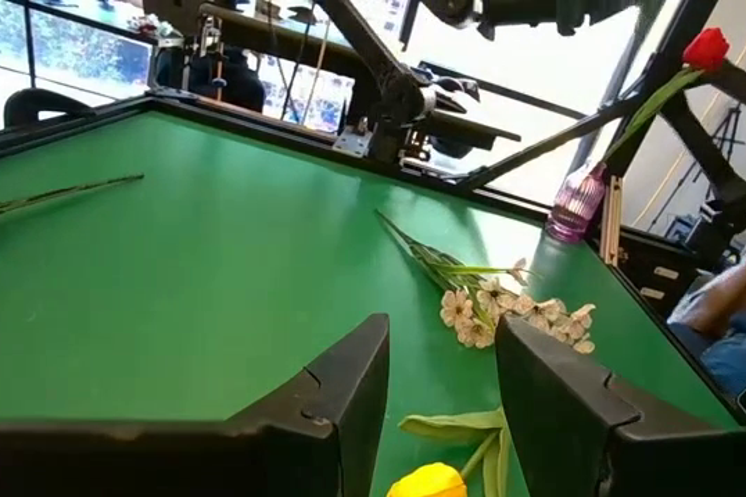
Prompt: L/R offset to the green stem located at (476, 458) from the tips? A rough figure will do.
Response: right: 3 cm

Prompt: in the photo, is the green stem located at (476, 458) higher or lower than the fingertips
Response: lower

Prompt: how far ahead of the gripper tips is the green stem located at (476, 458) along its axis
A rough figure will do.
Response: 13 cm

